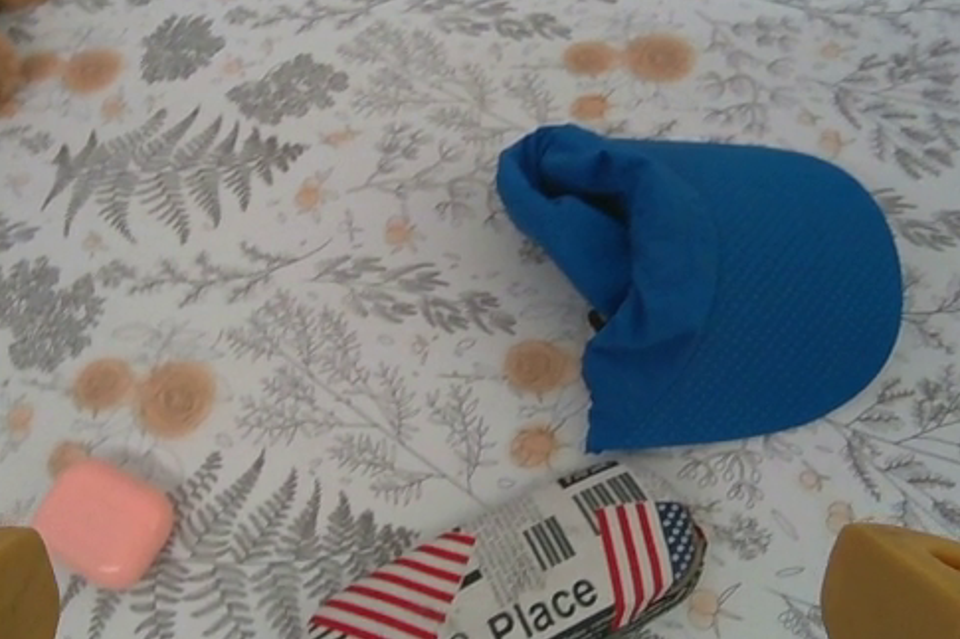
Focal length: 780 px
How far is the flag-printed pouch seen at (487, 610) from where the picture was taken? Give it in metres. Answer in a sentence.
In camera coordinates, the flag-printed pouch seen at (487, 610) has a depth of 0.287 metres.
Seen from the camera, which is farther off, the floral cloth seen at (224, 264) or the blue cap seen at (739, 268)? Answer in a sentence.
Between the blue cap seen at (739, 268) and the floral cloth seen at (224, 264), the one that lies farther from the camera is the floral cloth.
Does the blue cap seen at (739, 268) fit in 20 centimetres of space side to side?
yes
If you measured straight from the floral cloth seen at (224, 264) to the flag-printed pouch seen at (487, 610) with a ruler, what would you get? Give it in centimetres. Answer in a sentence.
The floral cloth seen at (224, 264) and the flag-printed pouch seen at (487, 610) are 22.8 centimetres apart.
